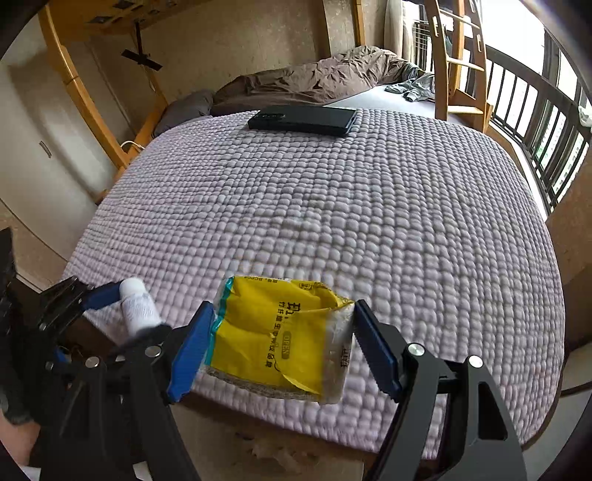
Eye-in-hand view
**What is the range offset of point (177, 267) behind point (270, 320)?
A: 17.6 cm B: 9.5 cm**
B

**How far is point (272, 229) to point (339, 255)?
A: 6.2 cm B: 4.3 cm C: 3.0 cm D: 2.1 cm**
A

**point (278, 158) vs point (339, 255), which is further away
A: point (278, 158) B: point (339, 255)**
A

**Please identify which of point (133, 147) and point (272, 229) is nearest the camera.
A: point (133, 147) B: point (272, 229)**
B

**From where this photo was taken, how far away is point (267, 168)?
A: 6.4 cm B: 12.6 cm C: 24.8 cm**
C

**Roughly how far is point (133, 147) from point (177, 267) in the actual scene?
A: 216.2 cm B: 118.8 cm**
B

